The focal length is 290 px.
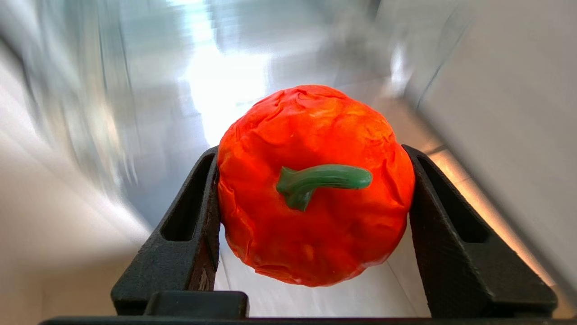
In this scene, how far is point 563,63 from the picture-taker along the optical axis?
268 mm

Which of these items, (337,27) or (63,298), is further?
(63,298)

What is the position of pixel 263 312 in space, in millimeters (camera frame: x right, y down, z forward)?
(-90, 517, 1005)

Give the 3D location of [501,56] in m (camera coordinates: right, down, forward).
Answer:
(0.232, -0.117, 0.316)

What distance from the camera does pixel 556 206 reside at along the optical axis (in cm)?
31.9

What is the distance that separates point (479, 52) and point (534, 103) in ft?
0.27

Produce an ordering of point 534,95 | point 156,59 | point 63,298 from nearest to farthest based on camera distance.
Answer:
point 534,95
point 156,59
point 63,298

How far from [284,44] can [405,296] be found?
98.9 centimetres

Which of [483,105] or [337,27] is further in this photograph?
[337,27]

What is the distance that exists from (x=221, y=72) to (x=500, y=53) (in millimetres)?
414

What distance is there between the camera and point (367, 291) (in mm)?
1074

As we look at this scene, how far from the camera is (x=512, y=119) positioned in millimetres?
330

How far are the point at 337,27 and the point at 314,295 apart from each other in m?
0.89

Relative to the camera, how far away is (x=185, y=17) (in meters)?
0.49

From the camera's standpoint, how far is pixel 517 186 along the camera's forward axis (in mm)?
352

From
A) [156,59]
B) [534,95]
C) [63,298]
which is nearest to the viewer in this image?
[534,95]

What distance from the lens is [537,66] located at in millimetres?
288

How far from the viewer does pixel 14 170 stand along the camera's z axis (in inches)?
21.96

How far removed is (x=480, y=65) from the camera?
34.2cm

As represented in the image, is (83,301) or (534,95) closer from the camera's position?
(534,95)

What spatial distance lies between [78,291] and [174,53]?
1.01 meters

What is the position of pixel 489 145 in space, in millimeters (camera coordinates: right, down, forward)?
(256, -22, 370)

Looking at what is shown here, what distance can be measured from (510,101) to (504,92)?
1.2cm
